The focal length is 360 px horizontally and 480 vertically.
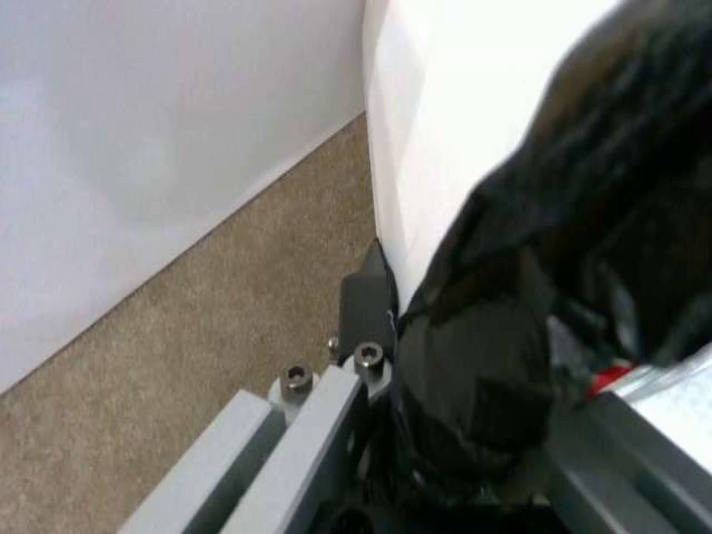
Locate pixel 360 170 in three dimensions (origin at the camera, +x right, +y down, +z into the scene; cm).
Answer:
(0.4, -7.7, 39.0)

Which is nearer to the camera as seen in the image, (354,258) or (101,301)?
(101,301)

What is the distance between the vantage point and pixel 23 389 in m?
0.292

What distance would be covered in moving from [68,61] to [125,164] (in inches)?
2.29

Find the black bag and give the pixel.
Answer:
(475,386)

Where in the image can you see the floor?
(186, 348)

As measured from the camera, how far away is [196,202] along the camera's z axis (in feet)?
0.899

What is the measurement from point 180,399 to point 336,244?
17.8cm

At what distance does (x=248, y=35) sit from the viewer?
0.637 feet

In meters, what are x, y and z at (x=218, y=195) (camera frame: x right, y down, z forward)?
(-0.111, -0.042, 0.291)

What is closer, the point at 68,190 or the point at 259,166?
the point at 68,190

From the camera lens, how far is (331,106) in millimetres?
326

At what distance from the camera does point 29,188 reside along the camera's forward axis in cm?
16.5

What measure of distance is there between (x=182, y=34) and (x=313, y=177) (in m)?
0.215

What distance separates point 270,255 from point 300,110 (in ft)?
0.378

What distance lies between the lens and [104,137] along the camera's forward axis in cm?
17.4

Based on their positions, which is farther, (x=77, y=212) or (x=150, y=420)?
(x=150, y=420)

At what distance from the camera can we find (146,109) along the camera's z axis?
7.10 inches

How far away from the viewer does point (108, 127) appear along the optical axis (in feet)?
0.564
